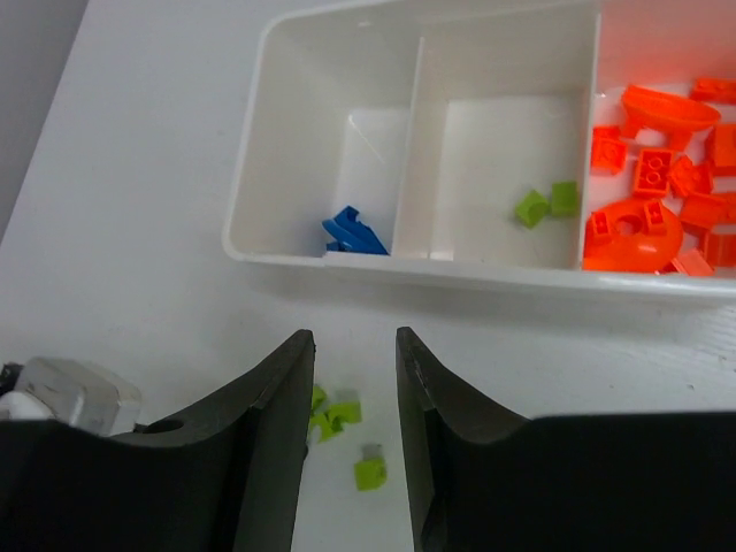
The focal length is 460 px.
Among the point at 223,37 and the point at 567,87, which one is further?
the point at 223,37

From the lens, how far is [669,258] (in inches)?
8.78

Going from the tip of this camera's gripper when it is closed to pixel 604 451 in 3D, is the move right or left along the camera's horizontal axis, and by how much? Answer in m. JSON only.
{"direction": "right", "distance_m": 0.022}

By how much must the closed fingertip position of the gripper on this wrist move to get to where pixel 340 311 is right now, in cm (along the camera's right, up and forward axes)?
(-1.5, -0.2, 16.1)

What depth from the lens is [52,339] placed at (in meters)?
0.418

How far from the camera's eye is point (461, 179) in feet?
0.949

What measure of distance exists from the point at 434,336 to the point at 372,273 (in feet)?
0.291

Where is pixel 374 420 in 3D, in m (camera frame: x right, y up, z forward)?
(0.003, -0.090, 0.289)

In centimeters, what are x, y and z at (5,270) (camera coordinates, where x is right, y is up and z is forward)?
(-37.7, 0.9, 46.4)

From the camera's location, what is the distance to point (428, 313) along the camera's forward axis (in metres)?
0.287

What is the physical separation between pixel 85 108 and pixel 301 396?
0.483m

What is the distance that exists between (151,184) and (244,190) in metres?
0.204

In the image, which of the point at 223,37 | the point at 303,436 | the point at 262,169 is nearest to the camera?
the point at 303,436

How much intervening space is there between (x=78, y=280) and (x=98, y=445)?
0.454 metres

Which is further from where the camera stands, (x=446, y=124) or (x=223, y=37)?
(x=223, y=37)

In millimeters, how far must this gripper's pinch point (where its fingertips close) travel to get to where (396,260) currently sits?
59

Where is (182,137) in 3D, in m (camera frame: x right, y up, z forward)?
(-0.166, 0.125, 0.398)

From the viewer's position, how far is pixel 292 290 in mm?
328

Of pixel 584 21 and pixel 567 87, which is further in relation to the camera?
pixel 567 87

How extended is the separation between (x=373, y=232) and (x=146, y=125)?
263mm

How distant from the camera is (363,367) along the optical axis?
297 millimetres

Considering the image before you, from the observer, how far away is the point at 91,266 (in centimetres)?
41.5

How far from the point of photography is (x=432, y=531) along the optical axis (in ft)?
0.228

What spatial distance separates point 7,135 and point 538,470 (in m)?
0.647

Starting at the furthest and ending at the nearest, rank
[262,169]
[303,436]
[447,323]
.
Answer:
[447,323], [262,169], [303,436]

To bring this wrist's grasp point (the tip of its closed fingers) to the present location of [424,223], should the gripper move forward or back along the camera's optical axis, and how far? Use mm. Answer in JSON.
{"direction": "forward", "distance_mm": 125}

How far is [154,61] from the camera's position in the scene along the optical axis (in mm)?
431
